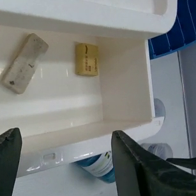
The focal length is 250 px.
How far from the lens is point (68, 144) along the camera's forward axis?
17.8cm

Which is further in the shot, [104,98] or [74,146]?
[104,98]

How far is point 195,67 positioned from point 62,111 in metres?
0.593

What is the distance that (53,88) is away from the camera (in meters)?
0.249

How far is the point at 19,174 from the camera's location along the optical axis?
0.501 feet

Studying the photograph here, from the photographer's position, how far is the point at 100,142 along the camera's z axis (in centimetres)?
19.8

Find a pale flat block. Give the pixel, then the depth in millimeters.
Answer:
[23,71], 223 millimeters

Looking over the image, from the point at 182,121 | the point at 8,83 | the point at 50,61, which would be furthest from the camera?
the point at 182,121

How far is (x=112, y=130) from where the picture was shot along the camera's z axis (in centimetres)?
22.2

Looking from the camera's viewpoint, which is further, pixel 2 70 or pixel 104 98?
pixel 104 98

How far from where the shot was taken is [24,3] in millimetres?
138

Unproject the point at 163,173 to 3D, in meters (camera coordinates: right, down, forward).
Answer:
(0.021, 0.025, 0.084)

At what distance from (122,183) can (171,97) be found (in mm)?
594

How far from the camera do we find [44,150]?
0.538 ft

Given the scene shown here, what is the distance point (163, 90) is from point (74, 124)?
0.439 m

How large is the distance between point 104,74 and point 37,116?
90 millimetres

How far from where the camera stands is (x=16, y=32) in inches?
8.76

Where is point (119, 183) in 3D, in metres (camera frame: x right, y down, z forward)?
(0.010, 0.040, 0.118)

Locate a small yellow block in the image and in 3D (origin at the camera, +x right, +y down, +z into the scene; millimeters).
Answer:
(87, 58), at (-12, -41, 265)
